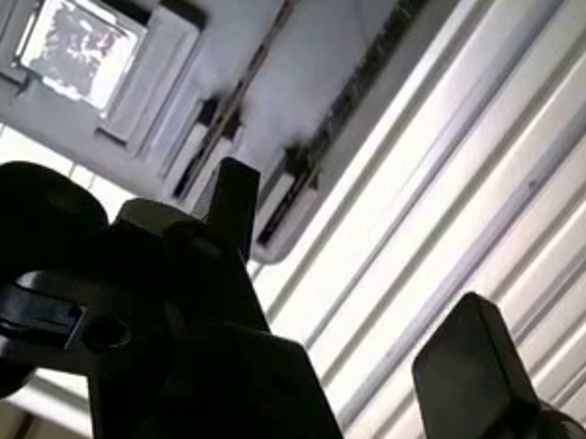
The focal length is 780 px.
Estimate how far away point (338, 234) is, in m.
0.323
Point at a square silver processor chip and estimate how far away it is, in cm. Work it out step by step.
Pixel: (77, 48)
Edge pixels: (31, 22), (126, 69)
Size in the image = √((126 − 31)² + (69 − 22)²) = 106 px
Real size ≈ 3.5 cm
Distance = focal length × real size / size in the image = 780 × 3.5 / 106 = 25.8 cm
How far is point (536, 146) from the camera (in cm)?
30.4
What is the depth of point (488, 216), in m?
0.319
